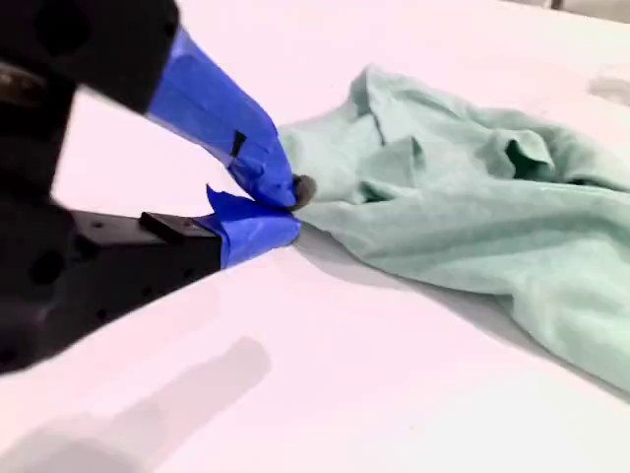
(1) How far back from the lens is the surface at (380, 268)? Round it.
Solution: Roughly 17 centimetres from the viewpoint.
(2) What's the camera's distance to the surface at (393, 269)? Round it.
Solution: It's 17 centimetres away.
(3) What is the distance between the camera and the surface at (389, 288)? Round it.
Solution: Depth: 16 centimetres.
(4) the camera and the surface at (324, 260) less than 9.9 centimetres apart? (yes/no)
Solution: no
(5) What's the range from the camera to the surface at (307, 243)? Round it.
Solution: Depth: 19 centimetres.
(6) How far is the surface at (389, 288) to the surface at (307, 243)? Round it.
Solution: The distance is about 4 centimetres.
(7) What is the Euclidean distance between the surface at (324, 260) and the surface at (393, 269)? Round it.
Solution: The distance is about 3 centimetres.
